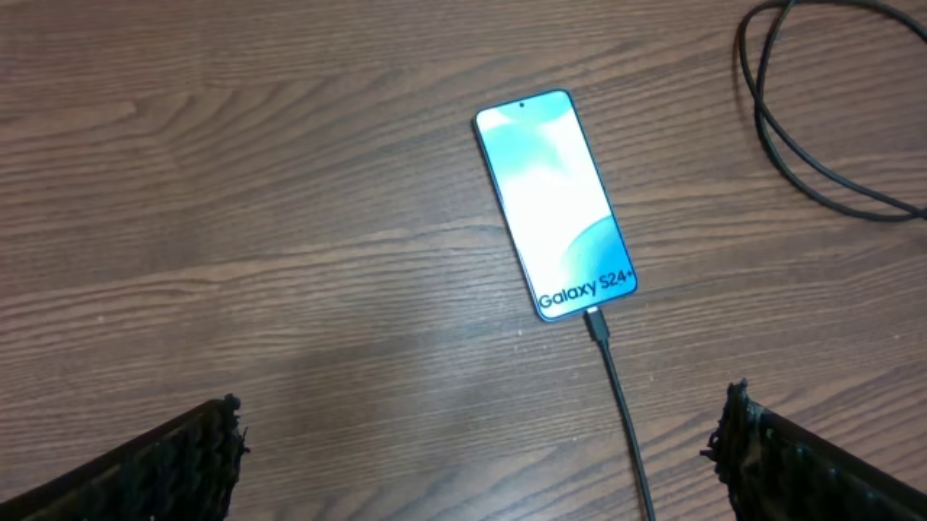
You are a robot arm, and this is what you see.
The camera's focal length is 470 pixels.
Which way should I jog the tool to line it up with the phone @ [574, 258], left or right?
right
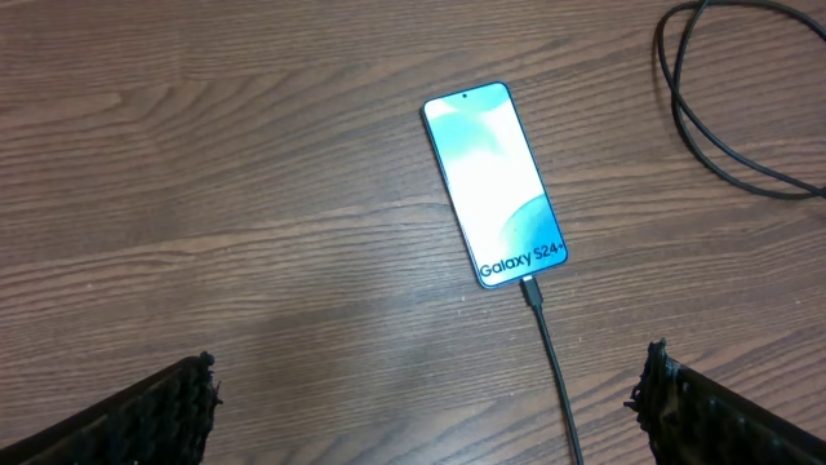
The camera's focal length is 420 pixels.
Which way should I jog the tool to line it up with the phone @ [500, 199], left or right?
right
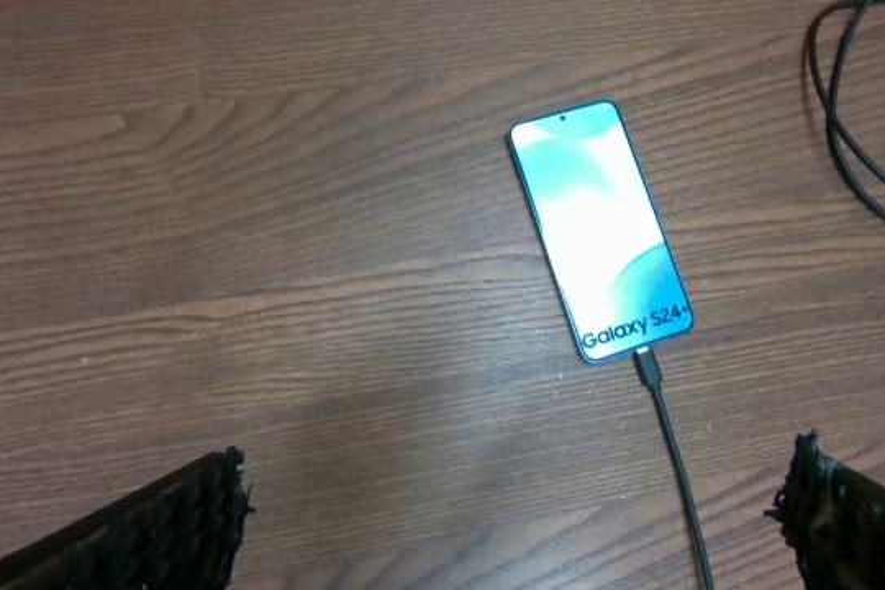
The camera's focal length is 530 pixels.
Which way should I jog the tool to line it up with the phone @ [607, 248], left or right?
right
